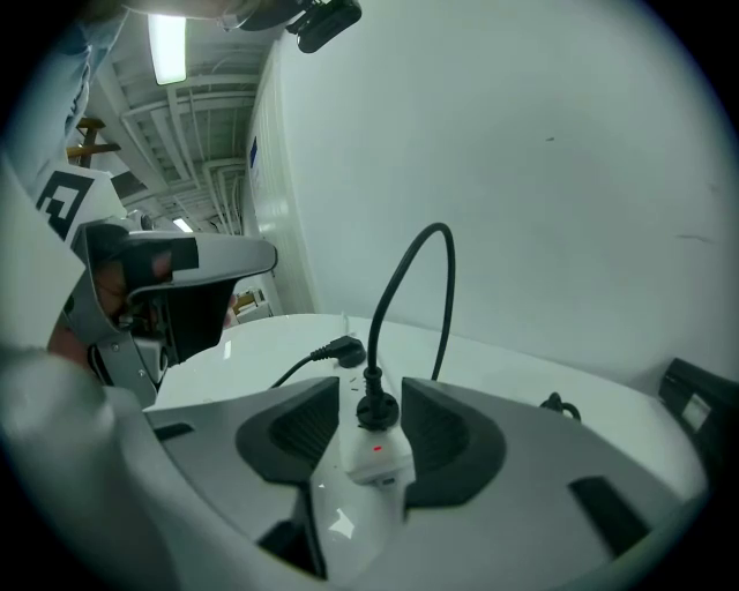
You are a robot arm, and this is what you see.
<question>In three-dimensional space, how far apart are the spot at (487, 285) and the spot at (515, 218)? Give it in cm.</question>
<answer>8.7 cm</answer>
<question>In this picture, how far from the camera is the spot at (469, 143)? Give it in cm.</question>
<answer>14.9 cm</answer>
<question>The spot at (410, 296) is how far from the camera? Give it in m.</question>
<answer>0.306 m</answer>
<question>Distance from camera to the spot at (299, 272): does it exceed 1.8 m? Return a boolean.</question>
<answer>false</answer>
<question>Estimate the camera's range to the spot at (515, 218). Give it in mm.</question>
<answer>148 mm</answer>
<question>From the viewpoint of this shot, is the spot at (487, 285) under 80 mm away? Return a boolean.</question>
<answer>false</answer>
